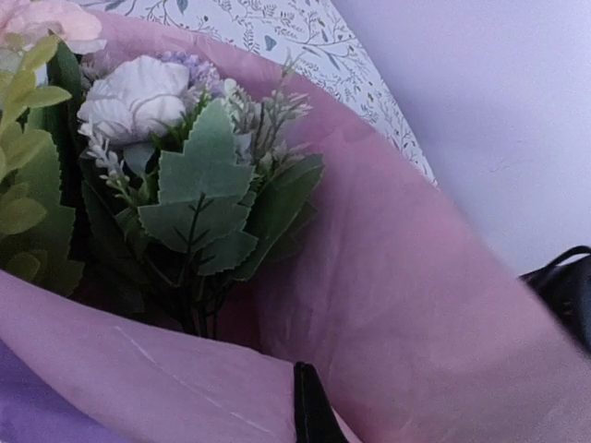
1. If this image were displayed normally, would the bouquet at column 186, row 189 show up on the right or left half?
left
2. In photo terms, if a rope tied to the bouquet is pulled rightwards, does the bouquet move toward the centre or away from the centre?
toward the centre
